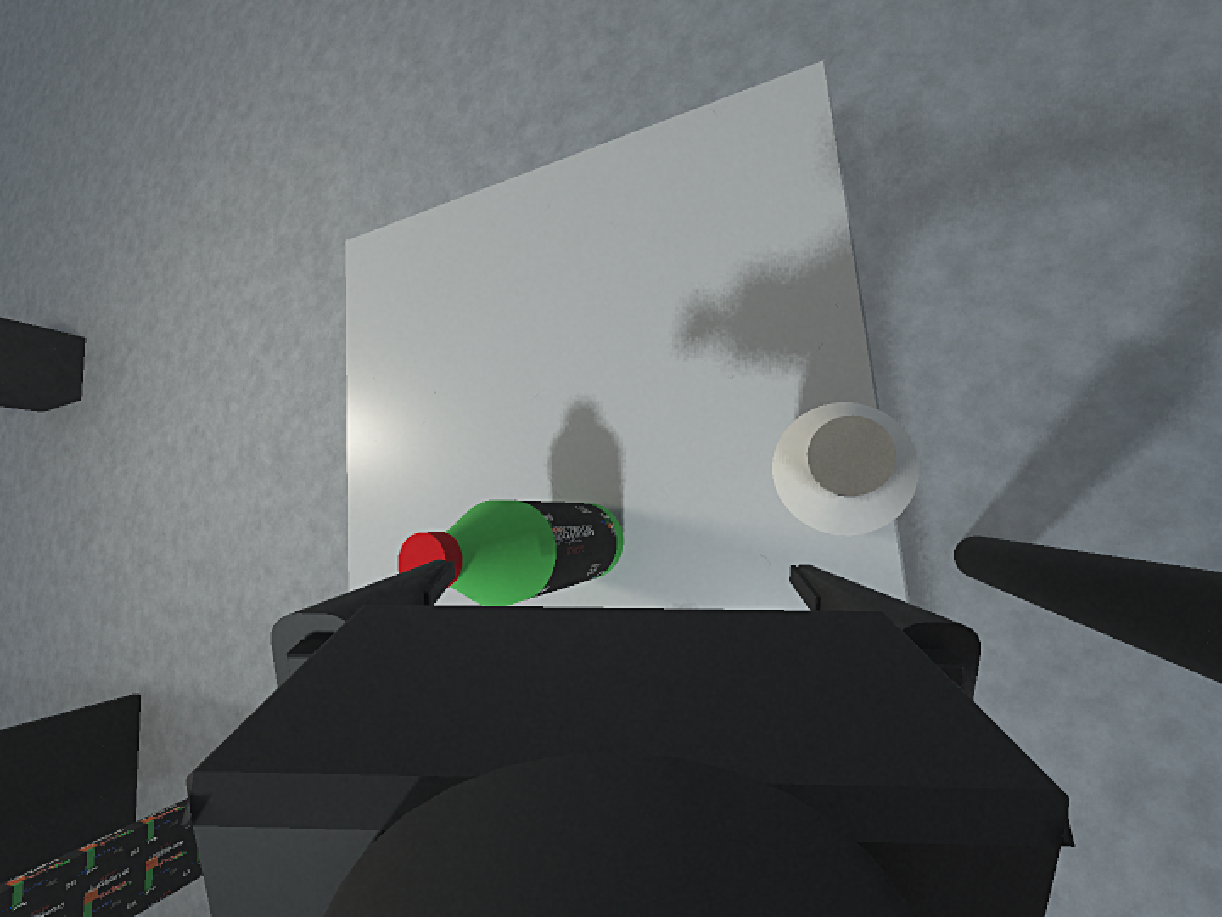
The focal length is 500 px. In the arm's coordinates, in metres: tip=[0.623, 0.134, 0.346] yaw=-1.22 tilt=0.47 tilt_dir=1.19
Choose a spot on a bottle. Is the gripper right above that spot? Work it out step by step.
Bottle: pixel (846, 469)
Going straight down, the gripper lands at: (737, 534)
Gap right in the picture ≈ 0.067 m
Gap up in the picture ≈ 0.035 m
Picture right, in the arm's axes = (cos(yaw), sin(yaw)) = (cos(-1.22), sin(-1.22)) = (0.344, -0.939)
Picture up, in the arm's axes = (-sin(yaw), cos(yaw)) = (0.939, 0.344)
Move = gap right × picture right + gap up × picture up = 0.067 × (0.344, -0.939) + 0.035 × (0.939, 0.344) = (0.056, -0.051) m
Goal = tip + move = (0.623, 0.134) + (0.056, -0.051) = (0.679, 0.083) m
Length of the move = √(0.056² + (-0.051)²) = 0.076 m
Lined up (within 0.02 m)? 0.076 ≥ 0.02, so no
